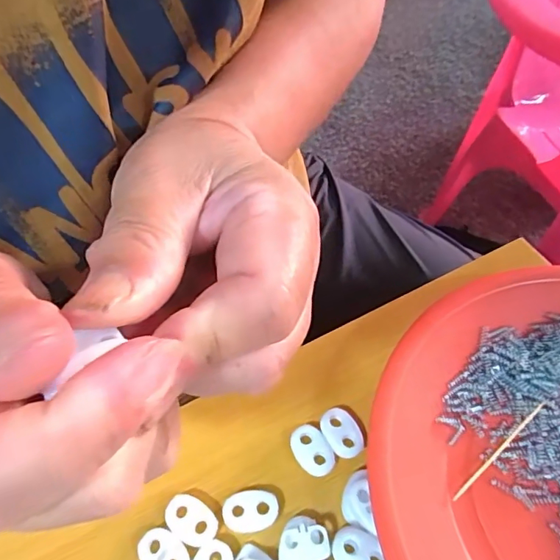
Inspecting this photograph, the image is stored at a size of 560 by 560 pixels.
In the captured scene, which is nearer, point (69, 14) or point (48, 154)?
point (69, 14)

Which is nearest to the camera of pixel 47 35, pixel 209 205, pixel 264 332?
pixel 264 332

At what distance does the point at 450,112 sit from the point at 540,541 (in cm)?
120.4

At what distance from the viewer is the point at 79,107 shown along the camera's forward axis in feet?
0.57

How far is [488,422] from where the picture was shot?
20.8 centimetres

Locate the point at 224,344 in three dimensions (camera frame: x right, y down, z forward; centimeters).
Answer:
(-1.3, 1.5, 10.9)

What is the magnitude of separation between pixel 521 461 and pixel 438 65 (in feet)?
4.69

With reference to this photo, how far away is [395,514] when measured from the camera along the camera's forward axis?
17.0cm

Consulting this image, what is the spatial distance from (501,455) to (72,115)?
219 millimetres

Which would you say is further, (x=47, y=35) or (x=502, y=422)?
(x=502, y=422)

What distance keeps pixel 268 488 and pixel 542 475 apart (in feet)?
0.37

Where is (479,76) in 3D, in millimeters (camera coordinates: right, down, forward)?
(526, -537, 1262)

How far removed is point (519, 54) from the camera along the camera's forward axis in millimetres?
726

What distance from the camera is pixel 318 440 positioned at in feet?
0.67

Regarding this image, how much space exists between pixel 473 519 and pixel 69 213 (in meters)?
0.20

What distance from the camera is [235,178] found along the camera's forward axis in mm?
137

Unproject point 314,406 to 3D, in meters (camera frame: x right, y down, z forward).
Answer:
(0.016, 0.058, 0.215)

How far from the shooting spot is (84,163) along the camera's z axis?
0.18m

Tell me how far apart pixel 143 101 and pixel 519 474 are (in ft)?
0.72

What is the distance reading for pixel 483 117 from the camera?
76.8 centimetres

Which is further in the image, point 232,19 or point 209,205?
point 232,19

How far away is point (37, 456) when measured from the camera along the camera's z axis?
81mm

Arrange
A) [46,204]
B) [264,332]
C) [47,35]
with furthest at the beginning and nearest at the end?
[46,204], [47,35], [264,332]
